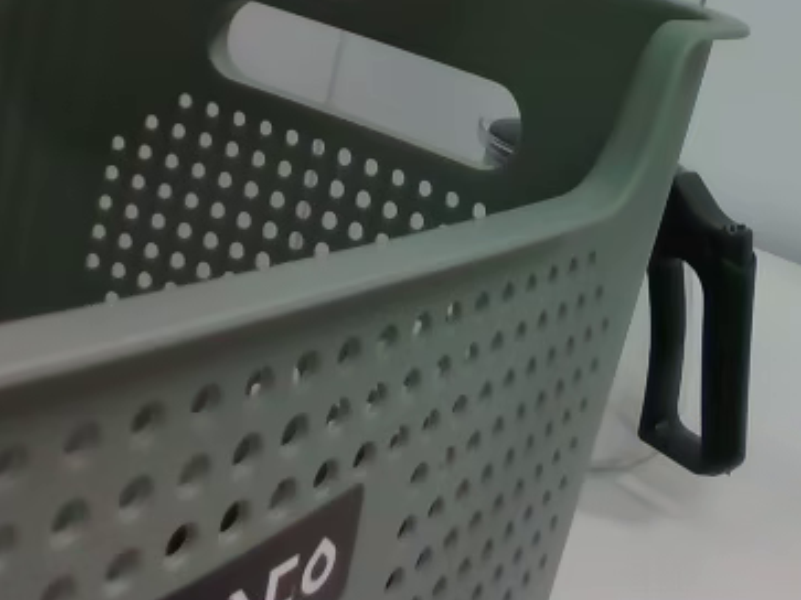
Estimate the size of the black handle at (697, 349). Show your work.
Actual size ≈ 10.5 cm
Endpoints: (691, 470), (707, 188)
Size in the image = √((707 − 691)² + (470 − 188)²) = 282 px
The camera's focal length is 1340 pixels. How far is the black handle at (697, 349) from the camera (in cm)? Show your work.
Distance = focal length × actual size / size in the image = 1340 × 10.5 / 282 = 49.9 cm
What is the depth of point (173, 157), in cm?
43.0
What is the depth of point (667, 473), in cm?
53.8
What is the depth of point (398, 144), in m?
0.40
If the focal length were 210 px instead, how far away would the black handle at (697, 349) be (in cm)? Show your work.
Distance = focal length × actual size / size in the image = 210 × 10.5 / 282 = 7.8 cm
